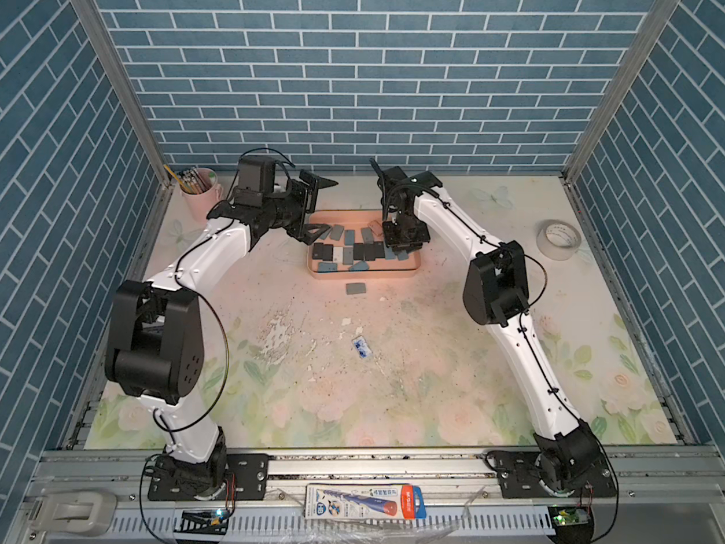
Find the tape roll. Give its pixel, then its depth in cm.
(558, 241), 109.6 cm
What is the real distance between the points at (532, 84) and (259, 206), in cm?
75.0
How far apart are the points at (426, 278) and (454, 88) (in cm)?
47.2
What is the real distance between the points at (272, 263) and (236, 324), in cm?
17.3
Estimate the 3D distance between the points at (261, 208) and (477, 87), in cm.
64.5
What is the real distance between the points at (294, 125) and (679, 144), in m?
0.87
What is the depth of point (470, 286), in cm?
68.8
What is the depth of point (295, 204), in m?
0.79
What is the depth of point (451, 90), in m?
1.06
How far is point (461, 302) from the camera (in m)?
0.73
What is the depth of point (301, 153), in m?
1.22
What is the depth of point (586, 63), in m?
1.01
